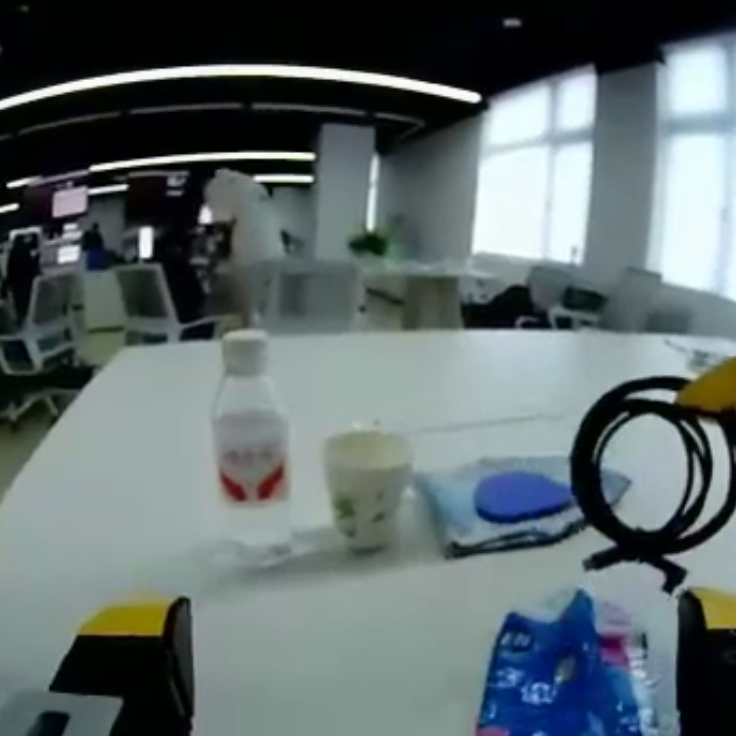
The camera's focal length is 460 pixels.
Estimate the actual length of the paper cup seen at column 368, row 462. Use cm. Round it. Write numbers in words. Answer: ten centimetres
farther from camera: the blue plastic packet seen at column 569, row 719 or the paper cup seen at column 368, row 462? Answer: the paper cup
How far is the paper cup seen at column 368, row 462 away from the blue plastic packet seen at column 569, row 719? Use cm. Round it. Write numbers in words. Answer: twenty-four centimetres
